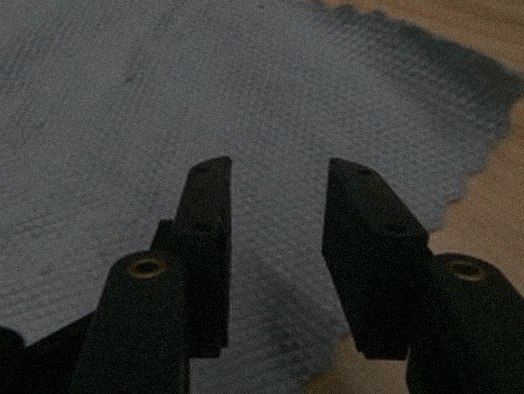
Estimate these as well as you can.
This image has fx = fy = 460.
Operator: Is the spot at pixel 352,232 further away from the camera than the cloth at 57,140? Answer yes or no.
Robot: No.
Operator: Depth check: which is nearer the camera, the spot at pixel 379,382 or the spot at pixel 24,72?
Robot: The spot at pixel 379,382.
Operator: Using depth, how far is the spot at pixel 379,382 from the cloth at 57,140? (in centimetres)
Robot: About 13.1cm.
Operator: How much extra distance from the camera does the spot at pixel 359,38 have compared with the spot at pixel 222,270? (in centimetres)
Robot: About 9.4cm.
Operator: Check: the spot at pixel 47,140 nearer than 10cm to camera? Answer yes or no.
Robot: No.
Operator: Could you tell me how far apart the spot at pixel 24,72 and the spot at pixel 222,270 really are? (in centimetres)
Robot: About 14.8cm.
